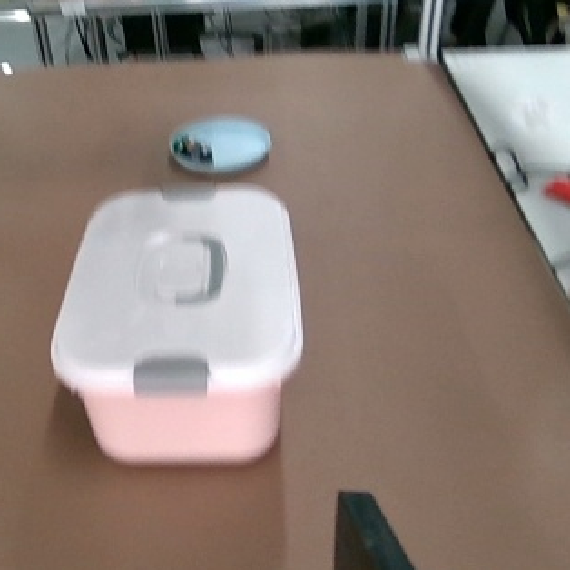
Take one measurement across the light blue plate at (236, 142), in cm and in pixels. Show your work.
Physical span ~ 18.3 cm
Edges: (169, 147), (269, 147)
Apparent span = 269 - 169 = 100 px
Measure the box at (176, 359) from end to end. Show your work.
Physical span ~ 31.5 cm
Edges: (176, 191), (176, 461)
Apparent span = 461 - 191 = 270 px
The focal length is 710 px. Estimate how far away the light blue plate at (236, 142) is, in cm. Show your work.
Distance from the camera = focal length * physical span / apparent span = 710 * 18.3 / 100 = 129.9 cm
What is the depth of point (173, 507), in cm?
68.4
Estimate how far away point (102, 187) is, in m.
1.223
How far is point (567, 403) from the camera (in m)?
0.747
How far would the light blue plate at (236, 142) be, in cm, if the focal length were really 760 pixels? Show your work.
Distance from the camera = focal length * physical span / apparent span = 760 * 18.3 / 100 = 139.1 cm
